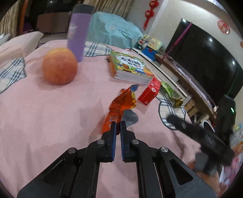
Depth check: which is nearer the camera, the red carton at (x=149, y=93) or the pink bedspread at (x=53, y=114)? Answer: the pink bedspread
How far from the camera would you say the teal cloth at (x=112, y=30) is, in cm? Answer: 120.4 centimeters
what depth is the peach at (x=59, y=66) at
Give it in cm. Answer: 16.1 centimeters
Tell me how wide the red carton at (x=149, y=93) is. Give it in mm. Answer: 31 millimeters
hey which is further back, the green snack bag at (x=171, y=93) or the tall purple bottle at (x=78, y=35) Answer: the green snack bag
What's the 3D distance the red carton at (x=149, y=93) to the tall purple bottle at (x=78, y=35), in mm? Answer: 255 millimeters
